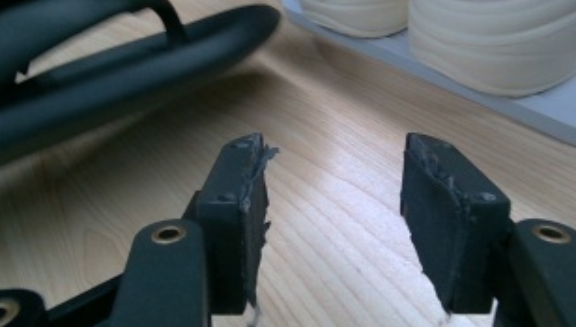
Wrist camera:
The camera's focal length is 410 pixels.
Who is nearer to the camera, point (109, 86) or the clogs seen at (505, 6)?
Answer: the clogs seen at (505, 6)
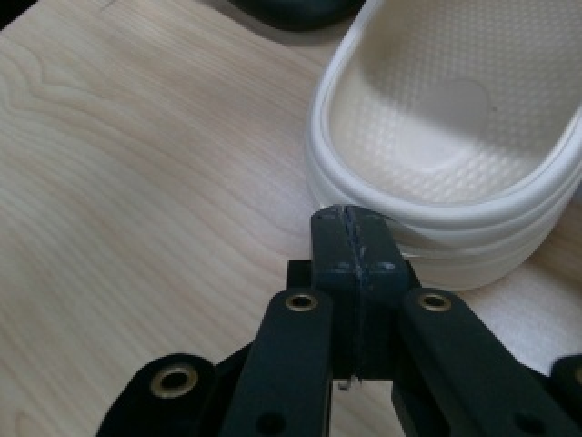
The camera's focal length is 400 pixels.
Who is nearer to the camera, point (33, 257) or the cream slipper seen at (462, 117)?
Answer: the cream slipper seen at (462, 117)
